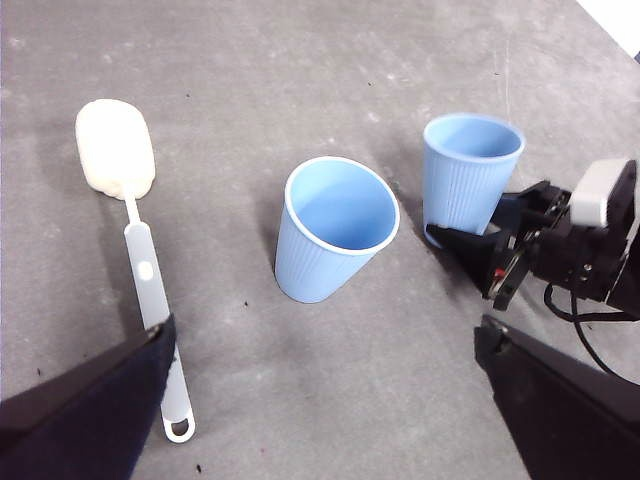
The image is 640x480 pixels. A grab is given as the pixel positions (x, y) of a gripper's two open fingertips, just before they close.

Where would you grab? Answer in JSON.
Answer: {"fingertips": [[113, 222], [152, 216]]}

